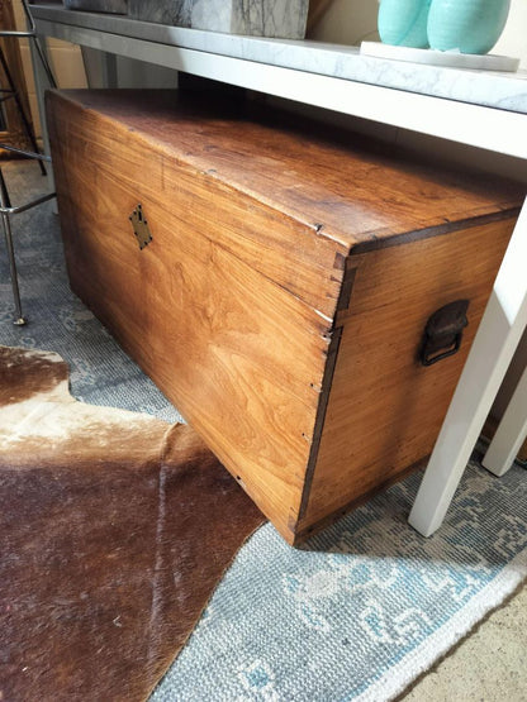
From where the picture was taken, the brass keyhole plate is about one hundred forty-four centimetres away.
